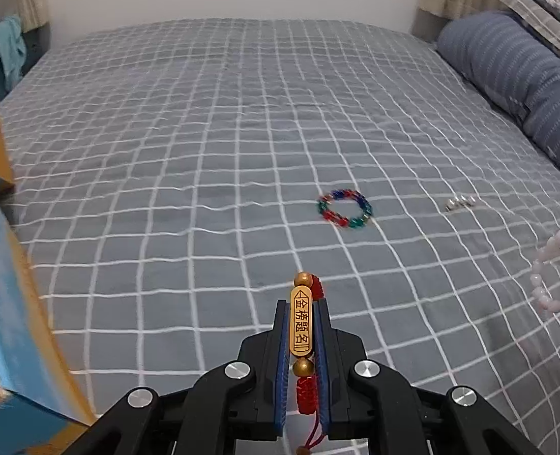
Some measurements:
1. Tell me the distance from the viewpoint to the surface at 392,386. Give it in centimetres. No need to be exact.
~7 cm
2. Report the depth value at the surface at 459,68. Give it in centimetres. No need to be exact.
~84 cm
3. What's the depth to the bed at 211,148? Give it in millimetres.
~431 mm
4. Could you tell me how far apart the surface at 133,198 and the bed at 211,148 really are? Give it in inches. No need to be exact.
~6 in
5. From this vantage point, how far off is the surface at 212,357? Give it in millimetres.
~222 mm
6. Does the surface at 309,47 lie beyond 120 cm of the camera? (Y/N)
N
